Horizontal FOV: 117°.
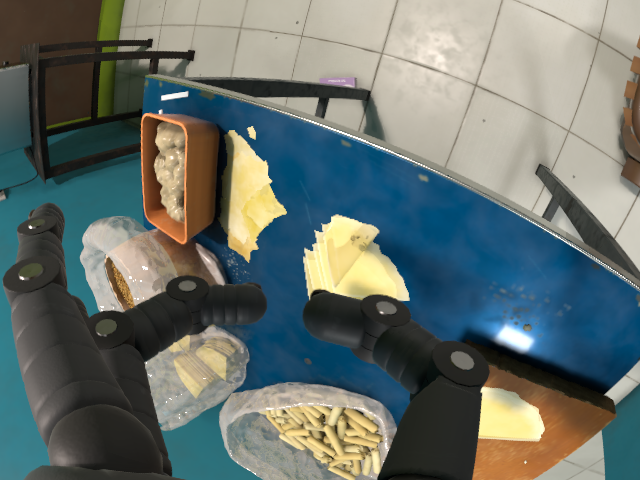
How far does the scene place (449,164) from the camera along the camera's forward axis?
86.8 centimetres

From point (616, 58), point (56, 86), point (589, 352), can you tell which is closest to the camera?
point (589, 352)

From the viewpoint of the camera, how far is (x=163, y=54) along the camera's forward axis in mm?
1046

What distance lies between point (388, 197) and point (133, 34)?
1.970m

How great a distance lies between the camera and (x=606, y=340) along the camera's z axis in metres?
0.175

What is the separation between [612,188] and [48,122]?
2605mm

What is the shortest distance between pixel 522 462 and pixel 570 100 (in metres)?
0.868

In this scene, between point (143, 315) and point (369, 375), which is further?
point (369, 375)

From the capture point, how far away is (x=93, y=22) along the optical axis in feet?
3.893

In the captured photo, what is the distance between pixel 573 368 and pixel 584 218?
25.9cm

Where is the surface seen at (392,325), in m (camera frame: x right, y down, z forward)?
(0.025, 0.029, 0.102)

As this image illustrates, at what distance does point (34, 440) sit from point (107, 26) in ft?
6.857

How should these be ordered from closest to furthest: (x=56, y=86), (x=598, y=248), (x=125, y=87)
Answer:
(x=598, y=248)
(x=56, y=86)
(x=125, y=87)

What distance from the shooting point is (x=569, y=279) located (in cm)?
18.2

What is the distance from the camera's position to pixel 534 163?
28.86 inches

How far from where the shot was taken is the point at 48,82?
1151mm

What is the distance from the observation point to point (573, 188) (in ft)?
2.268

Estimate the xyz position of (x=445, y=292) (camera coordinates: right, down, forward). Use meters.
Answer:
(0.103, 0.043, 0.241)

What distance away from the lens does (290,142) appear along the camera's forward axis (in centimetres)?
26.1

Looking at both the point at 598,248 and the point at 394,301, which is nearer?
the point at 394,301

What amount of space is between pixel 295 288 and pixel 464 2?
0.906 metres

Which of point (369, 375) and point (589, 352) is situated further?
point (369, 375)

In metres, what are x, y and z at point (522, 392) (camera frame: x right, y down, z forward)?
(0.177, 0.133, 0.211)
